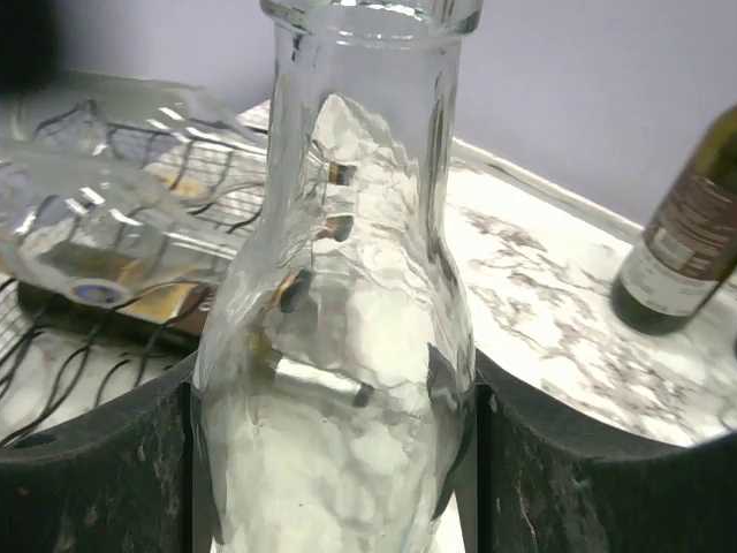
- Give me the depth of the surface at (492, 340). No need to be exact.
- 45 centimetres
- The surface at (63, 158) closer than the surface at (267, 377)? (Y/N)
- N
- Figure out whether the surface at (344, 464) or the surface at (36, 239) is nearer the camera.
- the surface at (344, 464)
- At what distance from the camera does the surface at (730, 48) appear? No need to be exact.
- 42 centimetres
- how far is the surface at (344, 464) from the surface at (730, 48) in real life
No need to be exact.
- 51 centimetres
